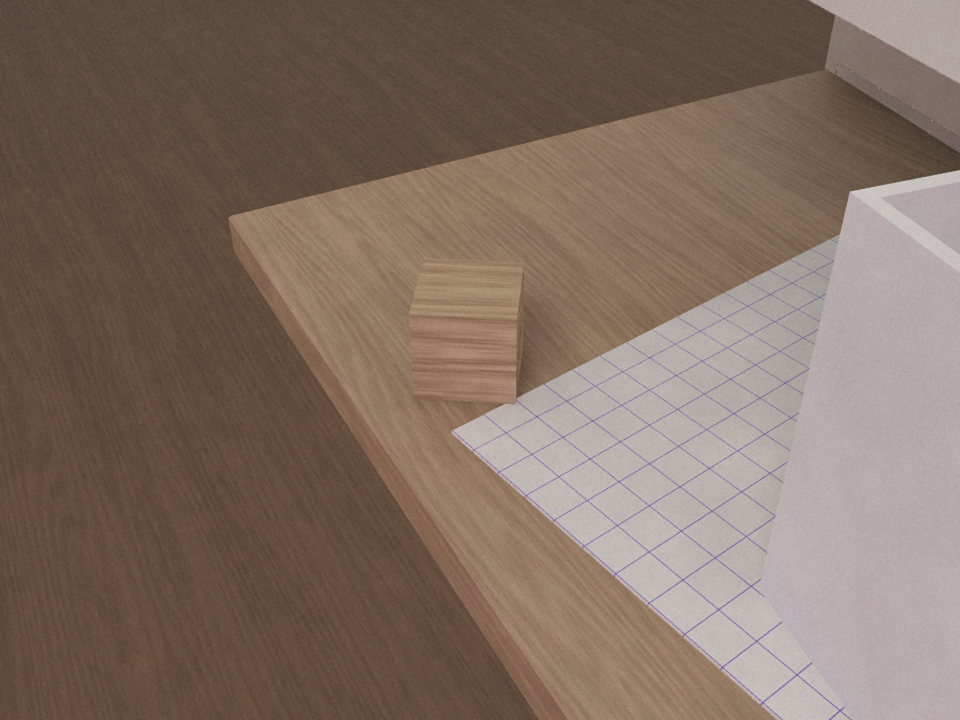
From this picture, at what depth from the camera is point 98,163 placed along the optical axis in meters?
2.189

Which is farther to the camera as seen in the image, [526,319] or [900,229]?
[526,319]

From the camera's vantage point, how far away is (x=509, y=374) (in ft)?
1.548

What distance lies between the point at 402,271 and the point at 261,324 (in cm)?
116.9

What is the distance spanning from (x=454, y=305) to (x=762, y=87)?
433 millimetres

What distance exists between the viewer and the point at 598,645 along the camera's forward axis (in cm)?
37.4

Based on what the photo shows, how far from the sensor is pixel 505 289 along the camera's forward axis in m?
0.473

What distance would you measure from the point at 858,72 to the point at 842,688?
21.22 inches

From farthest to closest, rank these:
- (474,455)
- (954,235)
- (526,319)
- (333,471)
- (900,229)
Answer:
(333,471) > (526,319) > (474,455) > (954,235) > (900,229)

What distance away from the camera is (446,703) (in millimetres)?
1122

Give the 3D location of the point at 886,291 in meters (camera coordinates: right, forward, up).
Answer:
(0.113, 0.284, 0.019)

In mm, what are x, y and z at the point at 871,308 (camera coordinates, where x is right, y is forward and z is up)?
(111, 291, 15)

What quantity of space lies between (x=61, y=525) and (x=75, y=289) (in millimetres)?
589

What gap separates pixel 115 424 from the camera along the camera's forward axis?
4.936 ft

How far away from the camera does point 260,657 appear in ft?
3.851

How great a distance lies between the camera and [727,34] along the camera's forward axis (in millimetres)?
2760

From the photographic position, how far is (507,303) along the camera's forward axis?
0.464 metres

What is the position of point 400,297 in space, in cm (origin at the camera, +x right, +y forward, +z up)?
(-4.3, 55.8, 3.4)

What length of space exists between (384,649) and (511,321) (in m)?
0.816

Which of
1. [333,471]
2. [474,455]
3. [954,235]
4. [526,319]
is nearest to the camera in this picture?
[954,235]

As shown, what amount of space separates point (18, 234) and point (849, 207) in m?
1.941

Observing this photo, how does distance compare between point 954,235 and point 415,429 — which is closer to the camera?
point 954,235

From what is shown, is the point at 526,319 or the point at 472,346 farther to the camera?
the point at 526,319
